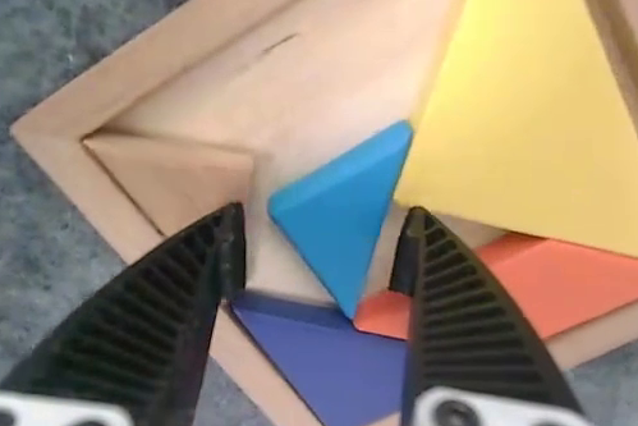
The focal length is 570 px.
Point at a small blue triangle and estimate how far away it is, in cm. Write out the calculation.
Pixel: (342, 210)
Endpoints: (281, 189), (383, 222)
Size in pixels = √((383 − 281)² + (222 − 189)²) = 107 px
True size ≈ 2.4 cm
Distance from the camera = focal length × true size ÷ size in pixels = 570 × 2.4 ÷ 107 = 12.8 cm
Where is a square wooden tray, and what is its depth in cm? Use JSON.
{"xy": [124, 90], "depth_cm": 11.5}
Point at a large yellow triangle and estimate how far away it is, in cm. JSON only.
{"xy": [521, 109], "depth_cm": 11.8}
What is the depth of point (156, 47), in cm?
11.3
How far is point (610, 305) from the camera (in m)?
0.13
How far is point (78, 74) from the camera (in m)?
0.12
